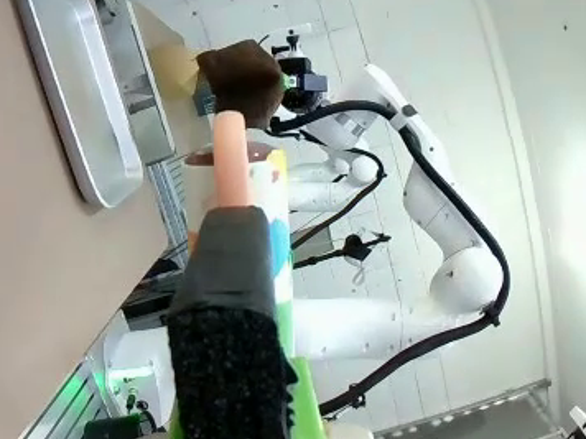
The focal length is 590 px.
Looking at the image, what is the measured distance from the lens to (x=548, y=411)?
13.564 feet

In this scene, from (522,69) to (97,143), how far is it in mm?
3195

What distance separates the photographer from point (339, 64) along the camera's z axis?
393.7cm

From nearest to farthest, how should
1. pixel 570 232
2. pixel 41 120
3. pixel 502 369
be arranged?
pixel 41 120 → pixel 570 232 → pixel 502 369

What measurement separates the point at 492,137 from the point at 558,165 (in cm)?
67.7

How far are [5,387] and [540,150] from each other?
3610mm

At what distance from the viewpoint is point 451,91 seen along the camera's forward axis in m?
3.897

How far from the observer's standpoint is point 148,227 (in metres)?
1.094

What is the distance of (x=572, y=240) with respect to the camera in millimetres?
3401

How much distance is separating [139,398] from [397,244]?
3.143m

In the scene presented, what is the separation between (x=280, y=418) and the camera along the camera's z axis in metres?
0.101

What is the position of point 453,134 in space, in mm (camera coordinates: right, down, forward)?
(1105, -585, 3955)

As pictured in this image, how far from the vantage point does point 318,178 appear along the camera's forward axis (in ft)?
7.849

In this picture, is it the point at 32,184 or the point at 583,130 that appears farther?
the point at 583,130

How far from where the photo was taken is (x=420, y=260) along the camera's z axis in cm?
401.3

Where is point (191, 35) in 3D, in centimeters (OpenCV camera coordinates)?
(-67.7, -128.8, 395.4)

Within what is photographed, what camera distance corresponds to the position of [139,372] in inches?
40.14

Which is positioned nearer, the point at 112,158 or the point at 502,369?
the point at 112,158

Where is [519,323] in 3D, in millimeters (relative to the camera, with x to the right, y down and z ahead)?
(1698, 745, 4175)

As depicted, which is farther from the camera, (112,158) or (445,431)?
(445,431)

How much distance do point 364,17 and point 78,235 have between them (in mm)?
3484

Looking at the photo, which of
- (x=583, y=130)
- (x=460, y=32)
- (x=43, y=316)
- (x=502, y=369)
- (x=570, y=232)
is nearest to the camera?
(x=43, y=316)

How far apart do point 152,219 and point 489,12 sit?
3260mm
